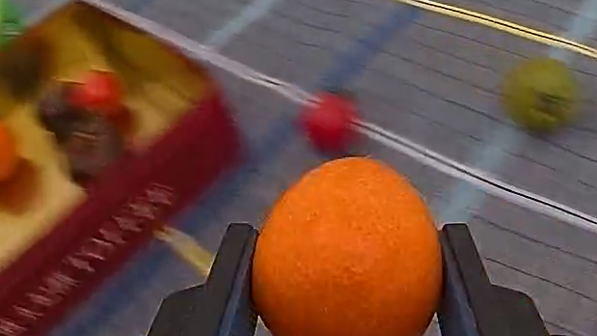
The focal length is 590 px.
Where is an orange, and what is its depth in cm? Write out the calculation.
Position in the image: (346, 259)
Edges: (253, 264), (442, 264)
Size in pixels = 442 − 253 = 189 px
Actual size ≈ 3.4 cm
Distance = focal length × actual size ÷ size in pixels = 590 × 3.4 ÷ 189 = 10.6 cm
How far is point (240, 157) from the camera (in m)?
0.311
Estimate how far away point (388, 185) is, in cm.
10.9
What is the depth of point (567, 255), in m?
0.234
